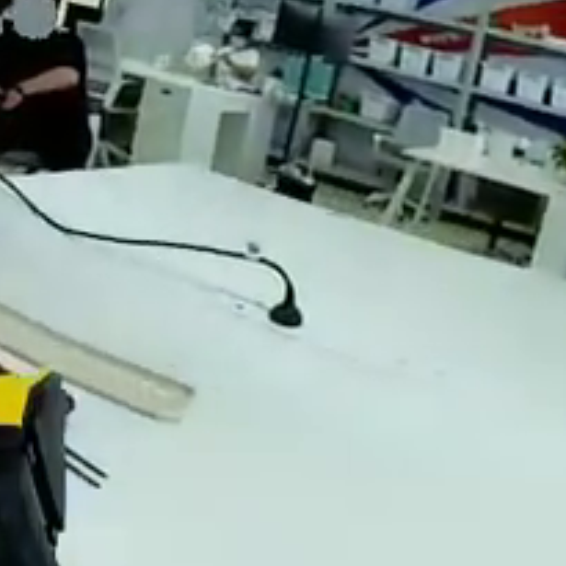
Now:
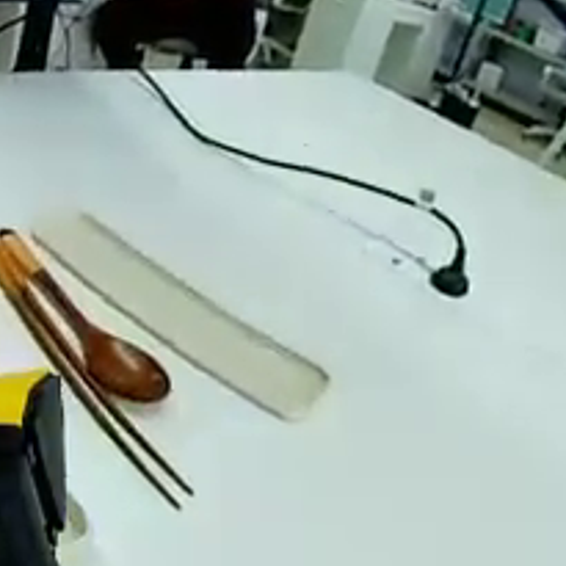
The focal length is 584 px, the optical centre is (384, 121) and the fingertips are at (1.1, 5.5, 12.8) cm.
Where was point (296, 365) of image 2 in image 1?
[168, 386]
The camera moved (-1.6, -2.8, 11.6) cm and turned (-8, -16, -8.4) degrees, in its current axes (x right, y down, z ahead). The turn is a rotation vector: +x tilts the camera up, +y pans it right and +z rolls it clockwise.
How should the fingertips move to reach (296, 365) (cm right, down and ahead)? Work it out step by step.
Same point in image 1: (168, 386)
Lens distortion: too large to triangulate
Estimated depth ≈ 35.9 cm
Right of the camera ≈ -5.8 cm
Down from the camera ≈ 16.2 cm
Offset = (right, down, depth) - fingertips = (-5.8, 16.2, 35.9) - (1.1, 5.5, 12.8) = (-6.9, 10.7, 23.1) cm
Would the fingertips close on that exact spot? no
